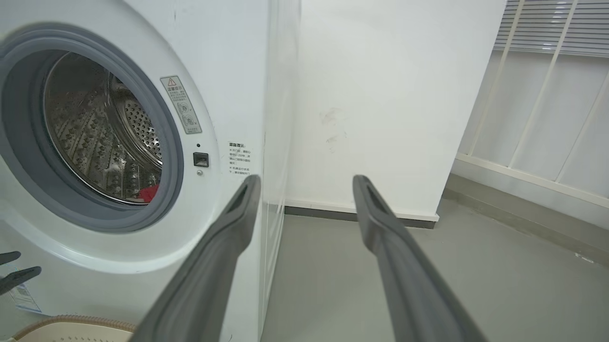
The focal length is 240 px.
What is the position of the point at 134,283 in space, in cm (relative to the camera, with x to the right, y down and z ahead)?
(-33.2, 22.6, 45.0)

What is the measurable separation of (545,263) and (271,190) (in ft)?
3.991

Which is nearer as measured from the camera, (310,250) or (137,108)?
(137,108)

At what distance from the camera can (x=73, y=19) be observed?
0.290m

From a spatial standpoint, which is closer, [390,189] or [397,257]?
[397,257]

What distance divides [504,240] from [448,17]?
997 millimetres

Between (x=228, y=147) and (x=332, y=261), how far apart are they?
26.29 inches

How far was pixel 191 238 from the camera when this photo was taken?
0.421 meters

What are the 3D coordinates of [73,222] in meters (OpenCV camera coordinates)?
(-0.434, 0.100, 0.425)

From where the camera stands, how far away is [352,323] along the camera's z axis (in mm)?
635

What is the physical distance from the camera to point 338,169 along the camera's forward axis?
102.2 centimetres

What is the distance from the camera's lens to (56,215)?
0.424m

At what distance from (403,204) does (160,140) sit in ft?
3.288

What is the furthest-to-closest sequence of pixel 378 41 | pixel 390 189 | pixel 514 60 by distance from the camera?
pixel 514 60, pixel 390 189, pixel 378 41

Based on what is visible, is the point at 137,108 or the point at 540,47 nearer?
the point at 137,108

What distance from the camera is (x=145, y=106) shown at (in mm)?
328

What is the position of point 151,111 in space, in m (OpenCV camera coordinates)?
(-0.216, -0.082, 0.331)

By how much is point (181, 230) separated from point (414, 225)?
1014 millimetres

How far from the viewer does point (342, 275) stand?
79.1 centimetres

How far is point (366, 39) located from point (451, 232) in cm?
93.6

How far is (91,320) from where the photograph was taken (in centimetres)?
42.7

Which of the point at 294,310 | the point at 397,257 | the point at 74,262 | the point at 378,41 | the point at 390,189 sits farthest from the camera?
the point at 390,189

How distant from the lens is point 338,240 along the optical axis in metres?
0.958
